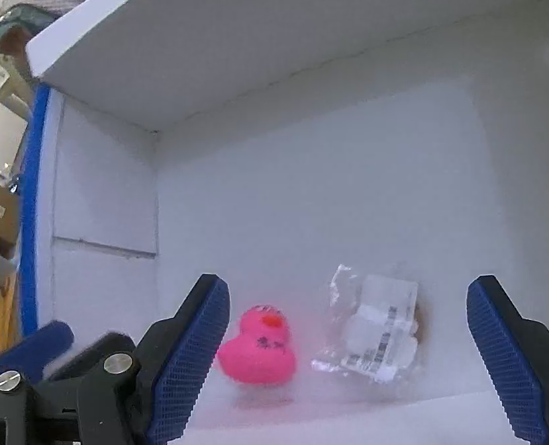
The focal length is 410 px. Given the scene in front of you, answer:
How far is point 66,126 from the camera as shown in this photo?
26.4cm

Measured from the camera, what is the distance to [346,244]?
0.23 metres

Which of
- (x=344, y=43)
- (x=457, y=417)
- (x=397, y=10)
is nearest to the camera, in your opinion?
(x=457, y=417)

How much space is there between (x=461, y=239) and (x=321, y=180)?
3.62 inches

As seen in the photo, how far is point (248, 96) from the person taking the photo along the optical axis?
0.29 meters

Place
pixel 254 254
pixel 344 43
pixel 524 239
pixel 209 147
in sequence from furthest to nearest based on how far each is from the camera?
pixel 209 147, pixel 254 254, pixel 344 43, pixel 524 239

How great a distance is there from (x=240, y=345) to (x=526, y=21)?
25.1cm

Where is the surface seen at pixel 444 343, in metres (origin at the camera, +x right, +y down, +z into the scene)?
(0.085, 0.065, 0.191)

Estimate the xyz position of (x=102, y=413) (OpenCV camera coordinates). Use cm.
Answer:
(-3.4, 3.7, 6.7)

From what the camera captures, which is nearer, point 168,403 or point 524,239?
point 168,403

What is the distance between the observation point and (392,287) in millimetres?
201

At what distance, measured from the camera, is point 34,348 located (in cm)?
18.9

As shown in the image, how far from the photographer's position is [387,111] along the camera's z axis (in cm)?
22.8

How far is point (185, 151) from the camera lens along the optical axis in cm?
31.9

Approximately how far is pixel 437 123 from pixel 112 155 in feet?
0.78

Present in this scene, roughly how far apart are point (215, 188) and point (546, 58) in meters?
0.24

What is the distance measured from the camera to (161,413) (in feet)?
0.24

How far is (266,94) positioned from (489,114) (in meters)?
0.15

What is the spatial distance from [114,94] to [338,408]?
0.26 meters

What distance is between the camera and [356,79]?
0.24 m

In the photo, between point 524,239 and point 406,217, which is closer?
point 524,239

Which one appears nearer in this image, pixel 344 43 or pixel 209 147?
pixel 344 43

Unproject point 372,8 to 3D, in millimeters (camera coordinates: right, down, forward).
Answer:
(52, -120, 202)
